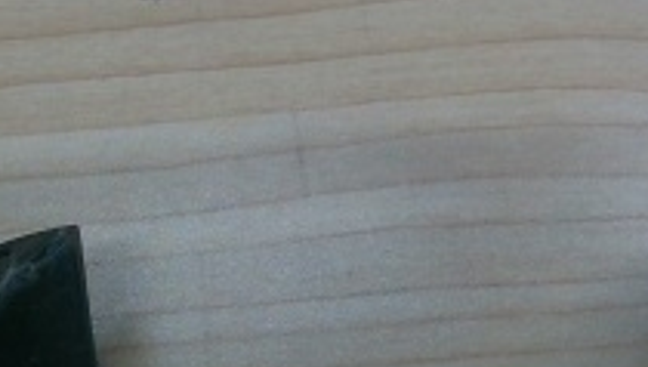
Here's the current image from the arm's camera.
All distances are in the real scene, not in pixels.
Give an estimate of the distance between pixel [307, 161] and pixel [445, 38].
~3.7 centimetres
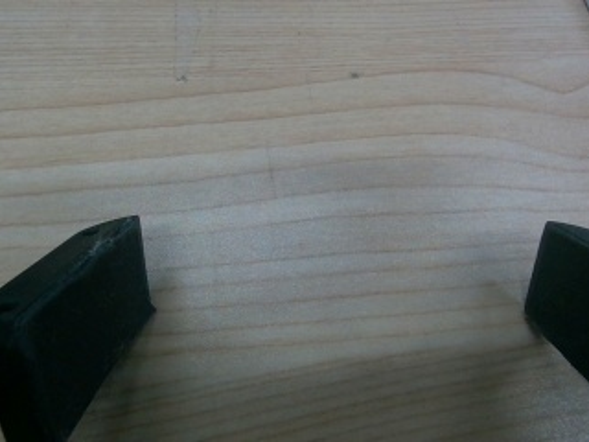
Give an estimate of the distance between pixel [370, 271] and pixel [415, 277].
~1.1 centimetres
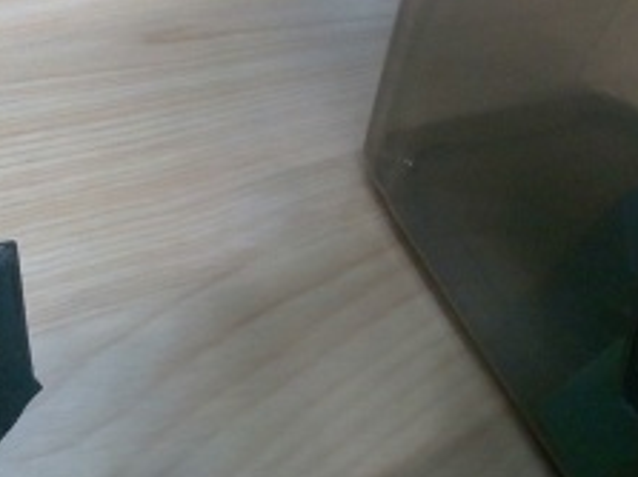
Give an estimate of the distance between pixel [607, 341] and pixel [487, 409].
~5.0 centimetres
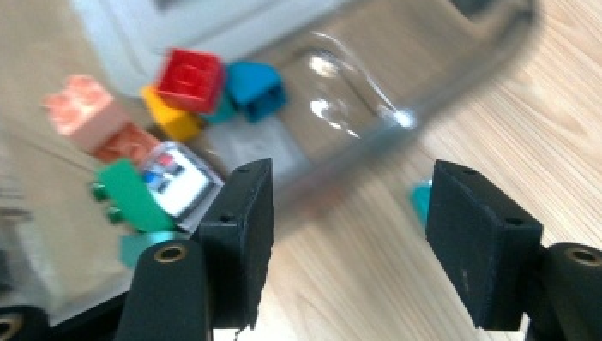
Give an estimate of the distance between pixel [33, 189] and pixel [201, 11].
~18.3 centimetres
